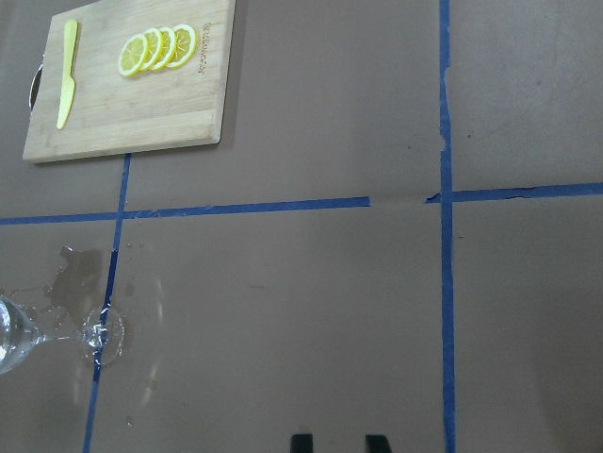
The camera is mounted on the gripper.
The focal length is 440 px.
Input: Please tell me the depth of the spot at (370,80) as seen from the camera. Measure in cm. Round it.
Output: 46 cm
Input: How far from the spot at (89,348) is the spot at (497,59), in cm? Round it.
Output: 55 cm
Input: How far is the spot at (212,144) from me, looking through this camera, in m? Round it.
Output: 0.52 m
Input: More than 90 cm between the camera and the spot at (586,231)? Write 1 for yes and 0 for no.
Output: 0
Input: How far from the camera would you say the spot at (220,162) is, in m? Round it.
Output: 0.51 m
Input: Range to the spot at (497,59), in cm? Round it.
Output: 41 cm
